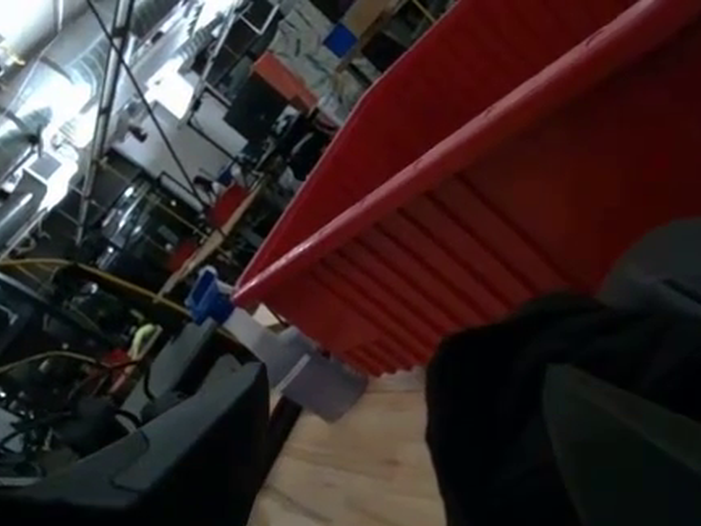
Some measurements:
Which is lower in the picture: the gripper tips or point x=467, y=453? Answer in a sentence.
In the picture, point x=467, y=453 appears lower than the gripper tips.
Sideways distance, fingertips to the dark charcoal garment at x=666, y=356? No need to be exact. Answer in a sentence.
I need to move sideways to line up with the dark charcoal garment at x=666, y=356, and the move is 8 cm to the right.
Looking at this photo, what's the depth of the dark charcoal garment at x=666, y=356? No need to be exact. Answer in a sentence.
In camera coordinates, the dark charcoal garment at x=666, y=356 has a depth of 16 cm.
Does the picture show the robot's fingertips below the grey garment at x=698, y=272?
Yes.
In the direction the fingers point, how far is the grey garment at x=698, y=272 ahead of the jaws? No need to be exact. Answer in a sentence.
The remaining forward travel before the fingers are even with the grey garment at x=698, y=272 is 10 cm.
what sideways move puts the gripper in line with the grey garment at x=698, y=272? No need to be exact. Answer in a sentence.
The horizontal offset in the image from the tool tip to the grey garment at x=698, y=272 is 12 cm to the right.
